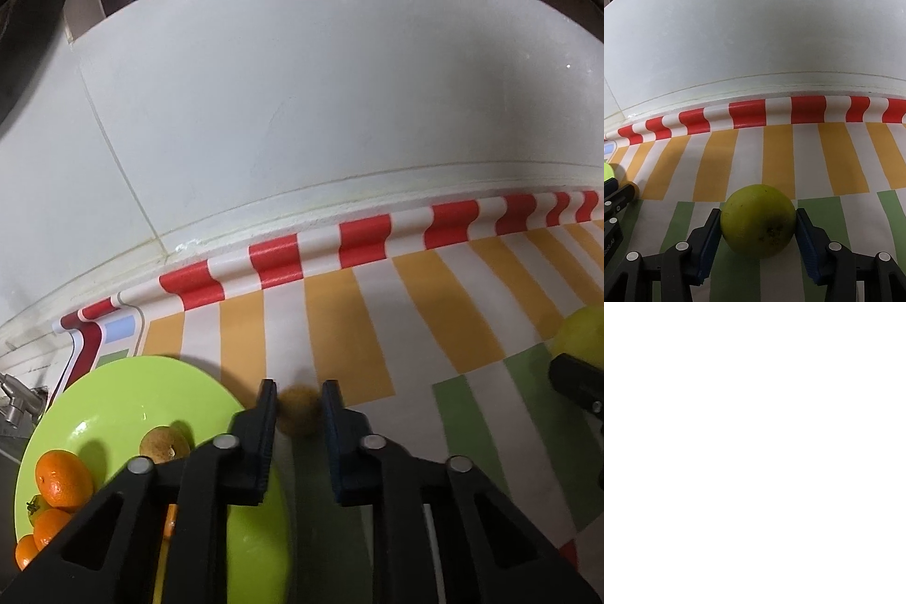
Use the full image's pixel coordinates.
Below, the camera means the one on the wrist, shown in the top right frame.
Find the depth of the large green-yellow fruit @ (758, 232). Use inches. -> Approximately 3.7 inches.
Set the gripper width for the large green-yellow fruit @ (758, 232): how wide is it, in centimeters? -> 4.7 centimeters, roughly.
